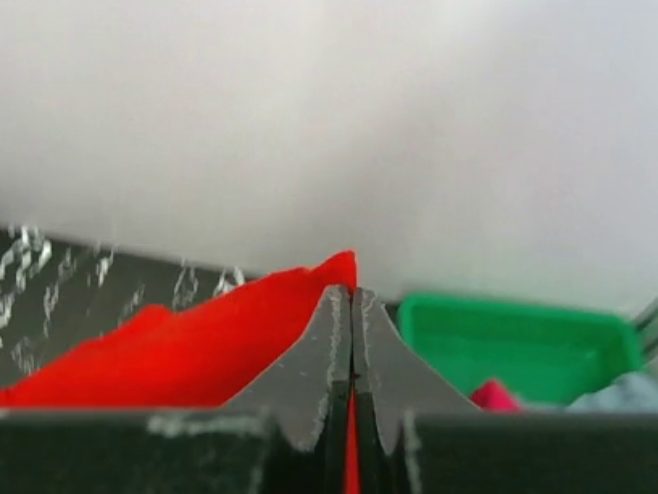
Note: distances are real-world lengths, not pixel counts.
| measured distance the spot at (157, 66) to the spot at (23, 291) | 305 mm |
| closest between the spot at (365, 167) and the spot at (520, 359) | The spot at (365, 167) |
| sensor-to-spot at (157, 66) distance | 481 mm |
| camera depth of the spot at (23, 291) | 651 mm |
| depth to the spot at (47, 334) | 628 mm |
| farther object (the spot at (47, 160) | the spot at (415, 18)) | The spot at (47, 160) |
| Distance (the spot at (415, 18), the spot at (47, 160)) | 371 mm |
